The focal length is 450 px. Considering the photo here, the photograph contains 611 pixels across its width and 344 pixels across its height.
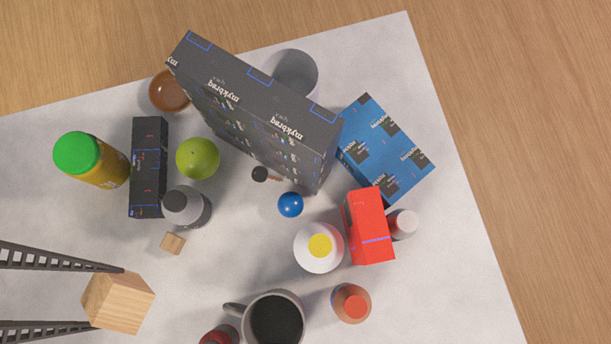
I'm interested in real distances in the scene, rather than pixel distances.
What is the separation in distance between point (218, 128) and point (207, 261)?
211mm

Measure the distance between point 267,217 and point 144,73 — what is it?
42.80 inches

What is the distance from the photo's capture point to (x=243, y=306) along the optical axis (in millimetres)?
676

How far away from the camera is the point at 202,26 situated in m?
1.634

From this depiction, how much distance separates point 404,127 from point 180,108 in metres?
0.379

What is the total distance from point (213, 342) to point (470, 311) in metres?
0.392

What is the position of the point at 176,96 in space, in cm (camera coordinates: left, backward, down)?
(22.0, -77.0, -12.8)

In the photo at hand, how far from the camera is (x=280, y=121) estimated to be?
1.567ft

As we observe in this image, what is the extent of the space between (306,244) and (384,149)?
202 millimetres

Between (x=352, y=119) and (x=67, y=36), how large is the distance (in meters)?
1.374

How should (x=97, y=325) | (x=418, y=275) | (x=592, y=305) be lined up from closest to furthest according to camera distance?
1. (x=97, y=325)
2. (x=418, y=275)
3. (x=592, y=305)

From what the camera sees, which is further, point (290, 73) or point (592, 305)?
point (592, 305)

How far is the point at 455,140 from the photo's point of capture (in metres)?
1.548

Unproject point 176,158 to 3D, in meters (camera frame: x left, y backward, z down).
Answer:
(0.199, -0.700, -0.021)

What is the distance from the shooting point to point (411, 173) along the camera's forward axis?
68.0cm

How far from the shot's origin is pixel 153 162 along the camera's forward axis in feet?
2.332

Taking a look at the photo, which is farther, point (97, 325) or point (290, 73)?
point (290, 73)

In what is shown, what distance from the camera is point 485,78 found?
5.232 feet

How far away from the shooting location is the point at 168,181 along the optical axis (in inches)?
29.32

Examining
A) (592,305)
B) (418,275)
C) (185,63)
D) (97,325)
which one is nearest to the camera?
(97,325)

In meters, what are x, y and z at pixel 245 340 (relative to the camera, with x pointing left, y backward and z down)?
(0.077, -0.586, 0.218)

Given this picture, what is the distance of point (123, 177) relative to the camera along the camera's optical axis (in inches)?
28.53

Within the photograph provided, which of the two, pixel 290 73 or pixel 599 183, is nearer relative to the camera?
pixel 290 73
